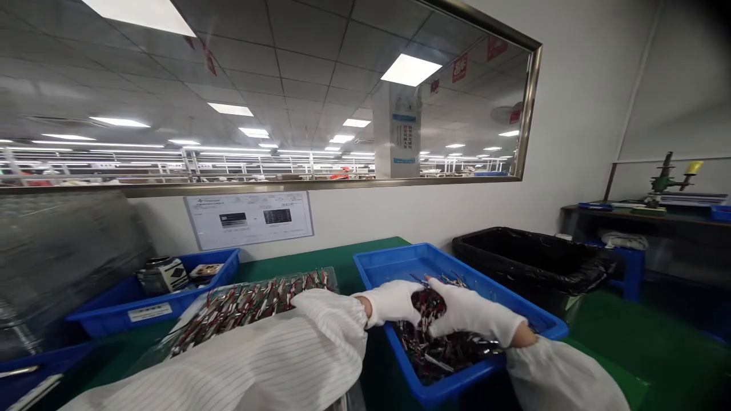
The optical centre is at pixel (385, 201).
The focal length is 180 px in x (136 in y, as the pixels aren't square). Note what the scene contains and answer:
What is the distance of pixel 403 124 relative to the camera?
8.728 feet

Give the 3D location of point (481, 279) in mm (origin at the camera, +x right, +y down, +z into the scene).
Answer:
(203, 218, 381)

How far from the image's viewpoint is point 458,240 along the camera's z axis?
898 millimetres

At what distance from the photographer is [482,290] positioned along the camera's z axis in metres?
0.376

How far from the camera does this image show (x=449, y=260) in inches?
18.93

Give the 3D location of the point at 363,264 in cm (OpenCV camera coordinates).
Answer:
(-6.5, 23.9, 52.5)

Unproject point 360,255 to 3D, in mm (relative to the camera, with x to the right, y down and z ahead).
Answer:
(-75, 202, 517)

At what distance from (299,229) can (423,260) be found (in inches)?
17.47

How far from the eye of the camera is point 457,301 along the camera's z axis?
0.258m

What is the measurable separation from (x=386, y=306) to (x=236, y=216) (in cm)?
57.6

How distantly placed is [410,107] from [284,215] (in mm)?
2760

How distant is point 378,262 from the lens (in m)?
0.539

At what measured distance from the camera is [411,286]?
0.961ft

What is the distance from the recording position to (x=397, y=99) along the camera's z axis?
2.358 m

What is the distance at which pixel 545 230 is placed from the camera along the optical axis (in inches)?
57.28
